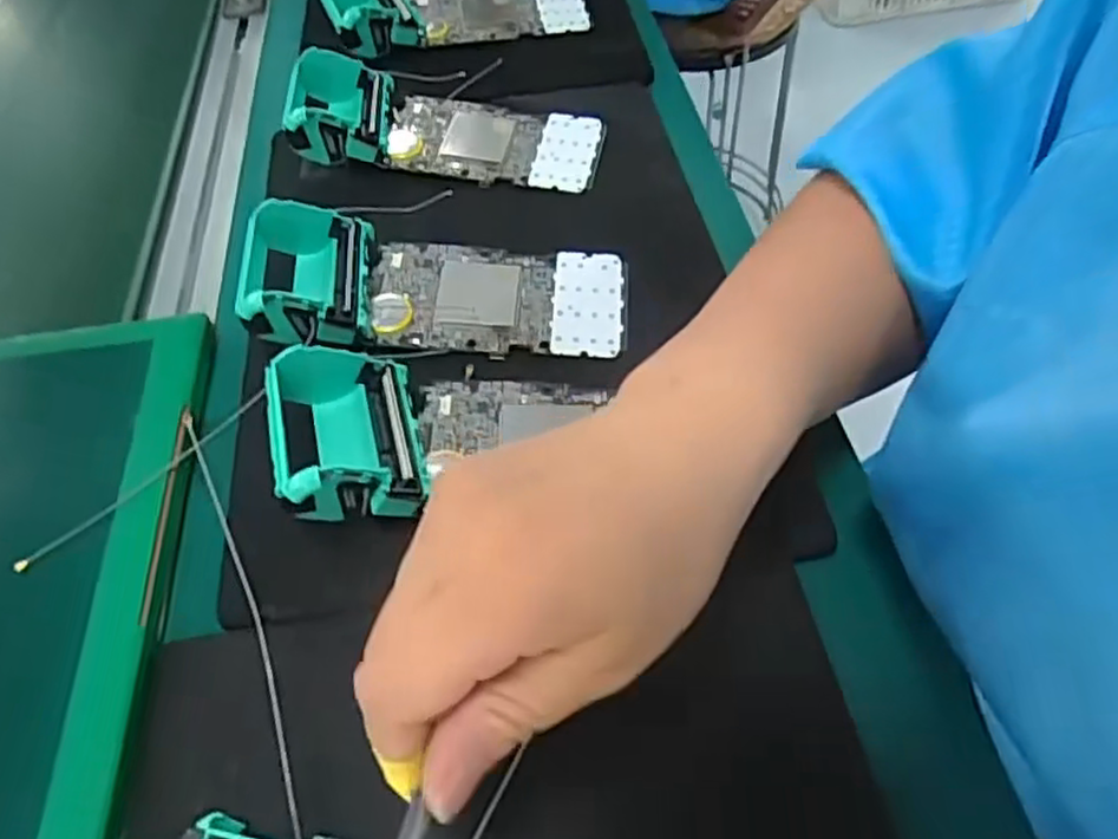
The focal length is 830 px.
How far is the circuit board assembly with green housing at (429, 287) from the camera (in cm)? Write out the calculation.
Edge pixels: (240, 267), (625, 314)
Real span ≈ 19.2 cm
Span in the image = √((625 − 240)² + (314 − 267)²) = 388 px
Distance = focal length × real span / span in the image = 830 × 19.2 / 388 = 41.1 cm
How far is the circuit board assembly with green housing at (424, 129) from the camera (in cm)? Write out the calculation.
Edge pixels: (286, 95), (595, 174)
Real span ≈ 19.5 cm
Span in the image = √((595 − 286)² + (174 − 95)²) = 319 px
Distance = focal length × real span / span in the image = 830 × 19.5 / 319 = 50.7 cm
